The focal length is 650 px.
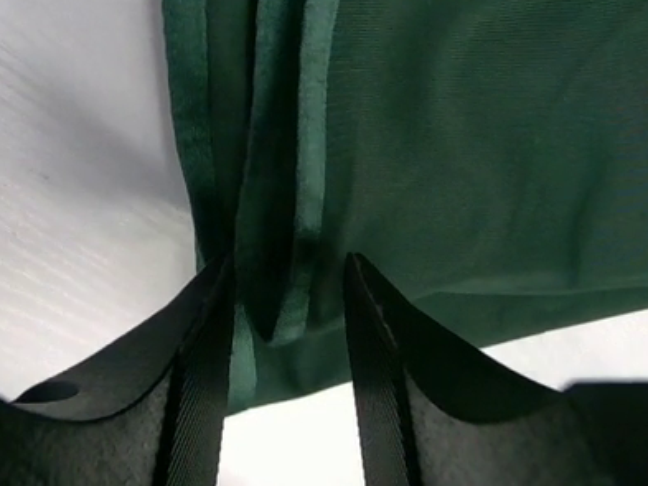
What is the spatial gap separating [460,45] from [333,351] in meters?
0.093

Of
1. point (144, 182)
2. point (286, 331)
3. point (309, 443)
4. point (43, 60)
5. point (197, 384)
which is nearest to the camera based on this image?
point (197, 384)

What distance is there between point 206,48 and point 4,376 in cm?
10.6

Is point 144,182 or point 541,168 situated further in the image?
point 541,168

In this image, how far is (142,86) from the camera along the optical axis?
0.131 m

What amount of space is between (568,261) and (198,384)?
5.44 inches

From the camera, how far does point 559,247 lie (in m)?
0.192

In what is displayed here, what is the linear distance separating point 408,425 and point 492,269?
4.81 inches

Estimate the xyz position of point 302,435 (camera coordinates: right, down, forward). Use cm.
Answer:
(-0.8, 6.7, 23.0)

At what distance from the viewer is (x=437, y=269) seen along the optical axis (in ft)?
0.593

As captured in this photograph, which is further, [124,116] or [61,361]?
[61,361]

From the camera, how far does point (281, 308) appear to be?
164 millimetres

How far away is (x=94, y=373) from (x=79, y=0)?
73 mm

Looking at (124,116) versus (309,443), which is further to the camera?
(309,443)

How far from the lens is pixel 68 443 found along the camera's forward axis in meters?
0.047

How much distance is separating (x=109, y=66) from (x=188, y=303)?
0.052m

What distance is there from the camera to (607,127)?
175 mm

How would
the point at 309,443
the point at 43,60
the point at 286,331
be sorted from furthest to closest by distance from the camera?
the point at 309,443
the point at 286,331
the point at 43,60

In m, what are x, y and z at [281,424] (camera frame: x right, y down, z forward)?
(-0.015, 0.061, 0.222)

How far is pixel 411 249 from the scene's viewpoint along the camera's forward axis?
174 mm

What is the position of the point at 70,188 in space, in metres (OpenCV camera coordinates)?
(-0.056, -0.012, 0.141)

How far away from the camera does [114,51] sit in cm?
12.5

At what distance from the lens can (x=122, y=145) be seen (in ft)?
0.454
